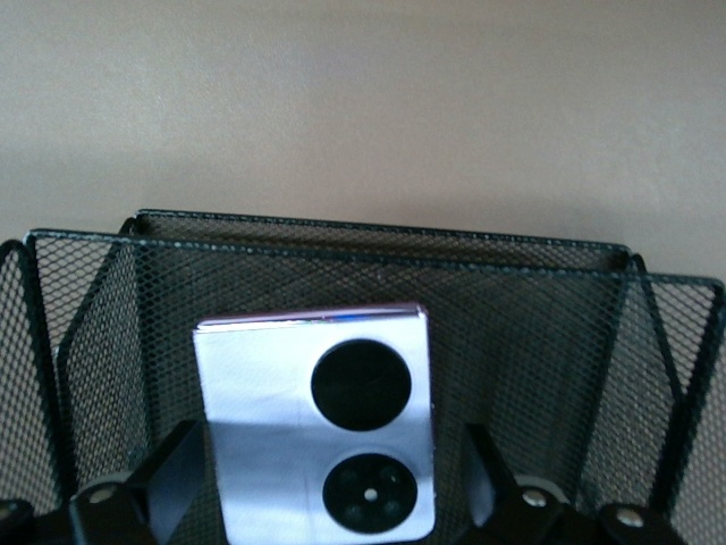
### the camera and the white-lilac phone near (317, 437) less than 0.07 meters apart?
no

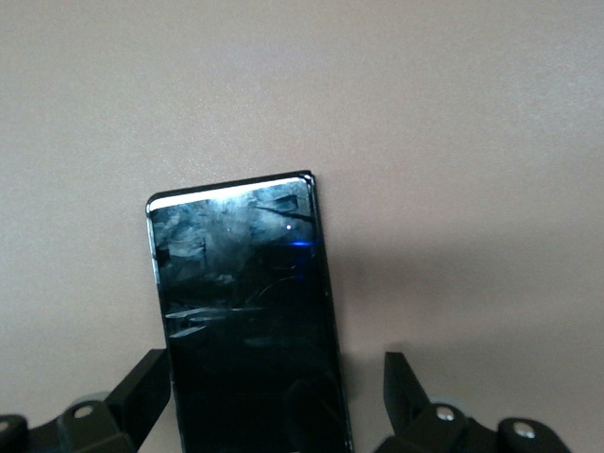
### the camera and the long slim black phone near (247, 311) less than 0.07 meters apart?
no

